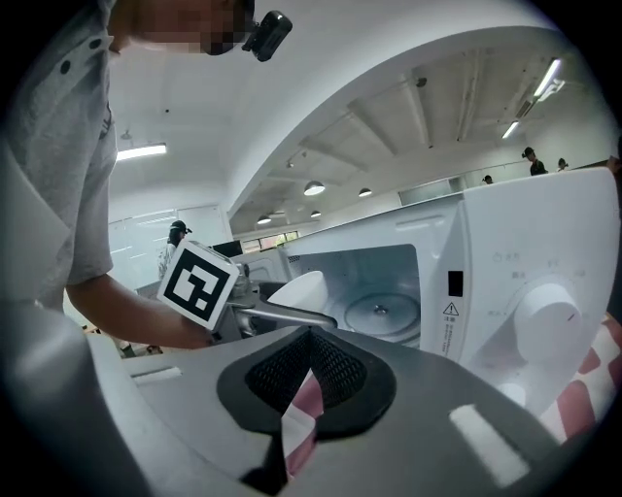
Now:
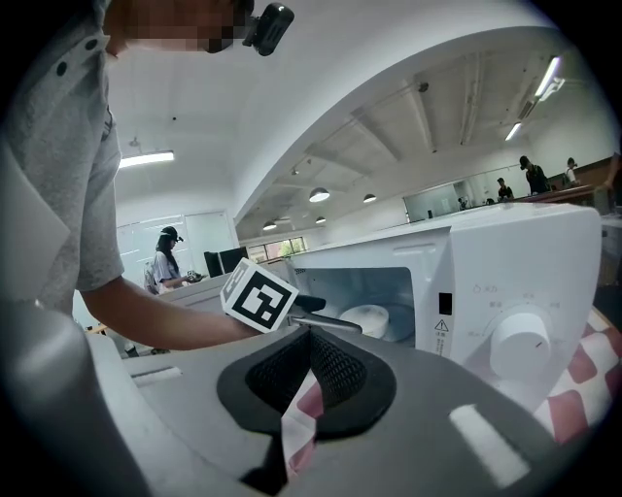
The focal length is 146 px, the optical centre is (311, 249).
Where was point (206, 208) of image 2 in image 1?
[199, 202]
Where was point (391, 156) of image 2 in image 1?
[387, 151]
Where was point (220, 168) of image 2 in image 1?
[213, 161]
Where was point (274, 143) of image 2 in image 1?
[268, 134]
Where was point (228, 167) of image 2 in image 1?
[222, 160]
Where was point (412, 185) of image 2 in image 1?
[408, 180]
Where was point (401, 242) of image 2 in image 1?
[405, 215]
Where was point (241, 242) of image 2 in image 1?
[235, 236]
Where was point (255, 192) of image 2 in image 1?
[249, 185]
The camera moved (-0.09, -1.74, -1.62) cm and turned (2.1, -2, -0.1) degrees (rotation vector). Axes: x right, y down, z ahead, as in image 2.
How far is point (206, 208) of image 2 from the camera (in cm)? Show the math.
Match in image 1: (199, 202)
Lens distortion: too large to triangulate
Depth ≈ 280.9 cm
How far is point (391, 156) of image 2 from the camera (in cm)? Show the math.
Match in image 1: (387, 151)
Lens distortion: too large to triangulate
Depth ≈ 436.3 cm
